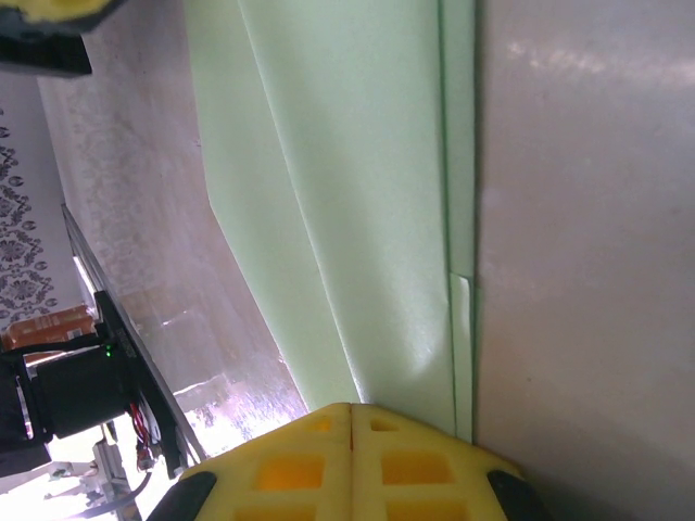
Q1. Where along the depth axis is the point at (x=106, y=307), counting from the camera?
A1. approximately 15.8 in

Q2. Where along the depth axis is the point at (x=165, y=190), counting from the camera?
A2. approximately 7.0 in

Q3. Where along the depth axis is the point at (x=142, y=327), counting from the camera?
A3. approximately 11.8 in

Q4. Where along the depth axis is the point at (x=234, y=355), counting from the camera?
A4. approximately 6.3 in

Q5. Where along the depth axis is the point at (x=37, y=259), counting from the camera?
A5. approximately 22.4 in

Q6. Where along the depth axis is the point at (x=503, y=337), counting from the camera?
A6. approximately 2.5 in

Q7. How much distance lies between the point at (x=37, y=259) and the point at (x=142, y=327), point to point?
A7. approximately 15.2 in

